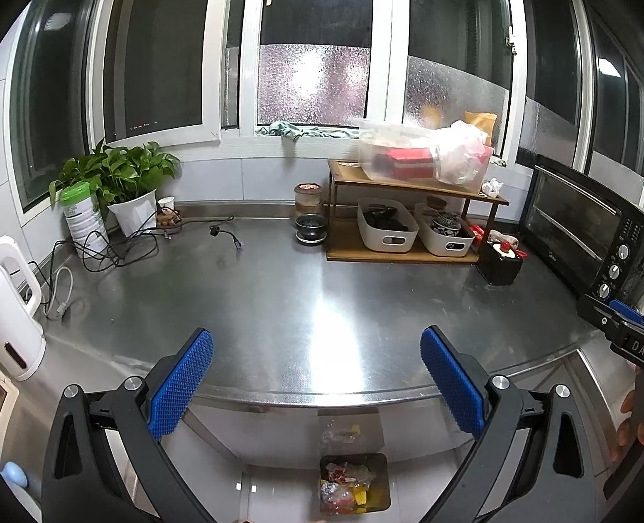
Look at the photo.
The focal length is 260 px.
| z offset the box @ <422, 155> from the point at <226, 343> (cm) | 11.8 |
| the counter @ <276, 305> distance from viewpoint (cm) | 46.7 |
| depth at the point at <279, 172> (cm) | 71.9 |
